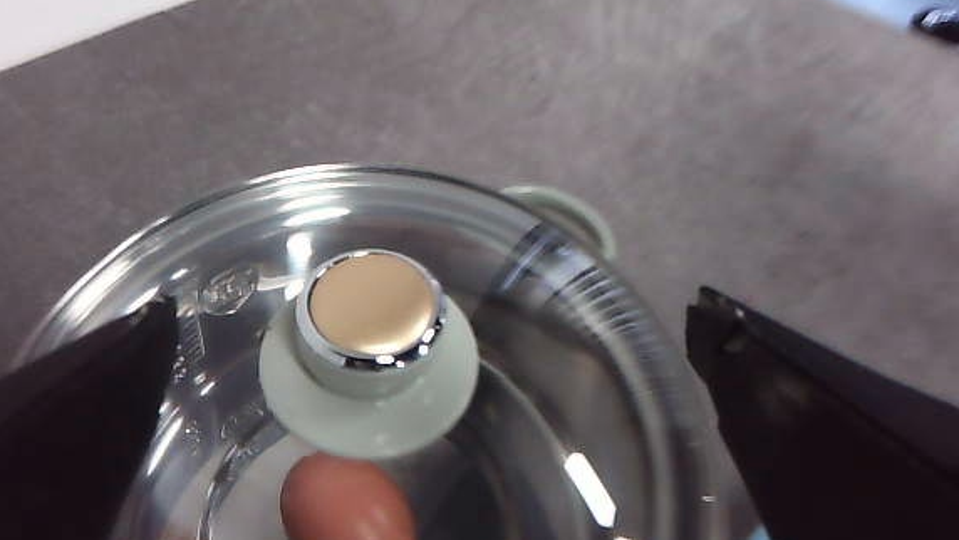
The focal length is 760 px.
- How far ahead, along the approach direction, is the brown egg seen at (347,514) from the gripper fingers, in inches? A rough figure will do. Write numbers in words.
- Four inches
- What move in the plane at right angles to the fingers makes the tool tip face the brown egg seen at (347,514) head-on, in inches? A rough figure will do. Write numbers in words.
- Left one inch and down six inches
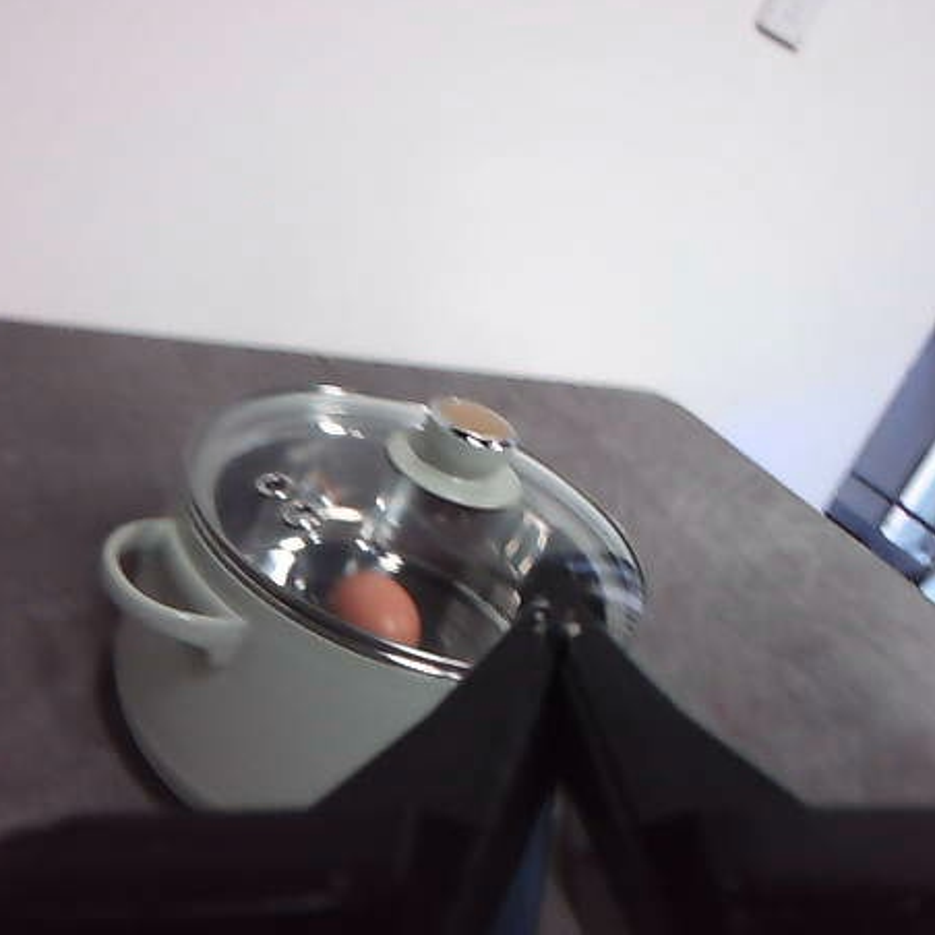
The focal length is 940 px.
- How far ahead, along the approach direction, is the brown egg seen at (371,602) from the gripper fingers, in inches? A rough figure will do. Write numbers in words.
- Twelve inches
